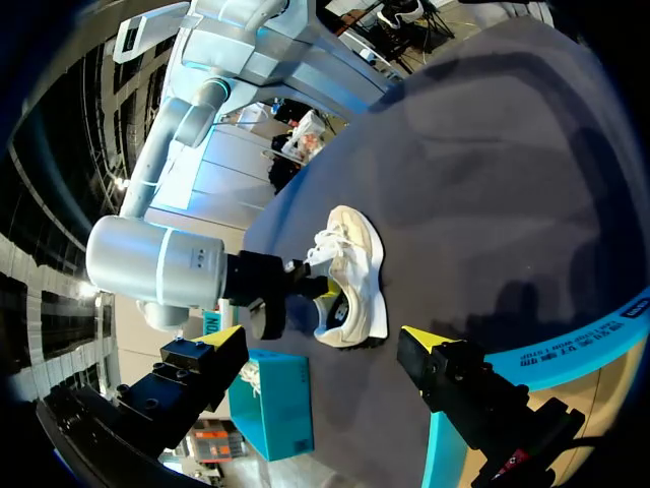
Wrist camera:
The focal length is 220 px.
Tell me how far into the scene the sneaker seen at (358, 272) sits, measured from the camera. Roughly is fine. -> 0.35 meters.
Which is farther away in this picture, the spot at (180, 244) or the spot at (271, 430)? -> The spot at (271, 430).
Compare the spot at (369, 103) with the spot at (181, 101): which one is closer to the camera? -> The spot at (181, 101).
